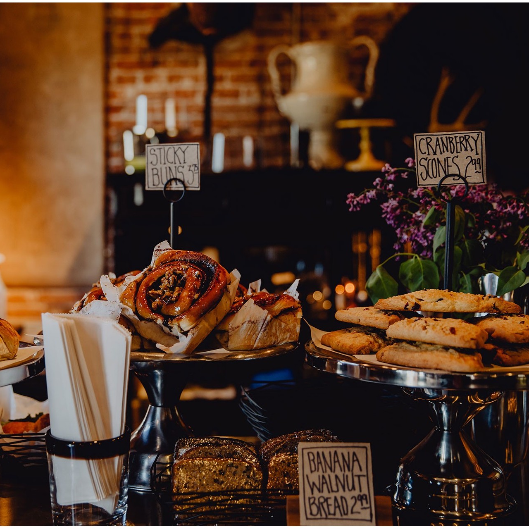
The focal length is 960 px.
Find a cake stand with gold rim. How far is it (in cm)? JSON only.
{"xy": [167, 398], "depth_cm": 105.1}
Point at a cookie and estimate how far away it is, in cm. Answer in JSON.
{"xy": [447, 303], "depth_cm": 97.0}
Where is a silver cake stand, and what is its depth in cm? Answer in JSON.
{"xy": [448, 446], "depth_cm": 96.9}
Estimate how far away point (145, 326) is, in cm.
101.6
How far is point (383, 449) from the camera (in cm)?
106.8
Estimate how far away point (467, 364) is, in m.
0.893
